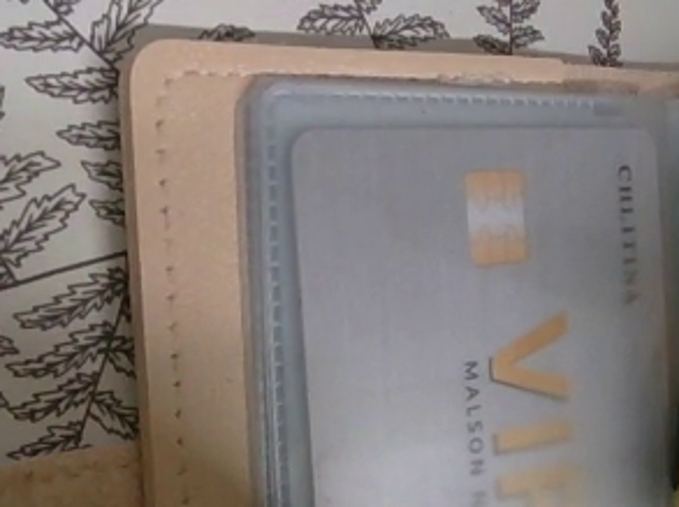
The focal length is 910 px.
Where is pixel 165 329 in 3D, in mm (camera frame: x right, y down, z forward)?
(-18, 8, 91)

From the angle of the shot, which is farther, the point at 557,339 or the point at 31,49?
the point at 557,339

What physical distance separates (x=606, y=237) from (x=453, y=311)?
0.026 metres

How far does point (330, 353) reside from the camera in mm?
97

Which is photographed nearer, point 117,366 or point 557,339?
point 117,366

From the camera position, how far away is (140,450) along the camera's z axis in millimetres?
92

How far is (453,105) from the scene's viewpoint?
10.6cm

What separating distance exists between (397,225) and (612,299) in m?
0.034

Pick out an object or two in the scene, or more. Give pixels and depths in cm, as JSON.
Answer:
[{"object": "silver VIP card", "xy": [483, 332], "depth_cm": 10.7}]

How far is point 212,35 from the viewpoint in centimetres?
9.9

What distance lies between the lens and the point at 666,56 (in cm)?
13.8

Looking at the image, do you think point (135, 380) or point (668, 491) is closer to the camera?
point (135, 380)

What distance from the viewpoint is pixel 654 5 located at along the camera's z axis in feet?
0.448

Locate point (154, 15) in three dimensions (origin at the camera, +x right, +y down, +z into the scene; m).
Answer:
(-0.020, -0.025, 0.095)

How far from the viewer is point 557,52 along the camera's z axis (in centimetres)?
12.6

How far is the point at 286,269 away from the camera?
0.312ft

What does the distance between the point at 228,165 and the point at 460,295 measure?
0.031 m

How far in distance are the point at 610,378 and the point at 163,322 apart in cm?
5.9
